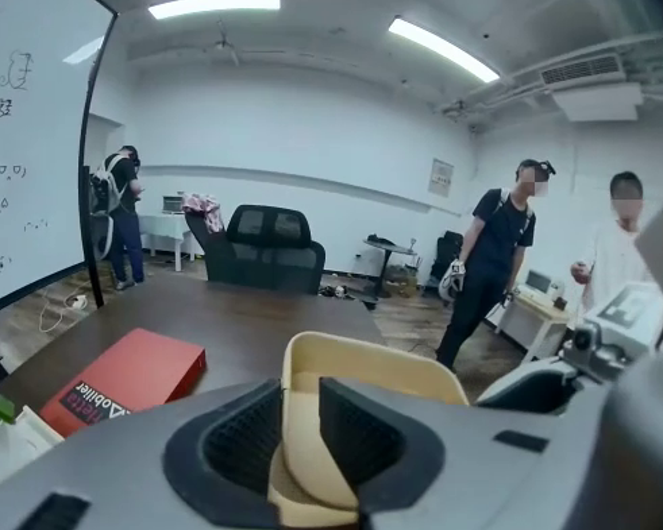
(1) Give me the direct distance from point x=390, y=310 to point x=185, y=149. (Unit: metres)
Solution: 3.60 metres
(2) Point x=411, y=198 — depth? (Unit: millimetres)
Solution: 3035 millimetres
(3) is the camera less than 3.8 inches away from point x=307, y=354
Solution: no
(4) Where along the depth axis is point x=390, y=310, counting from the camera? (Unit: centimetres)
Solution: 252 centimetres
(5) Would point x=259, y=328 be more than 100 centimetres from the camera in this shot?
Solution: no
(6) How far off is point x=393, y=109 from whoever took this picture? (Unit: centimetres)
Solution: 262 centimetres
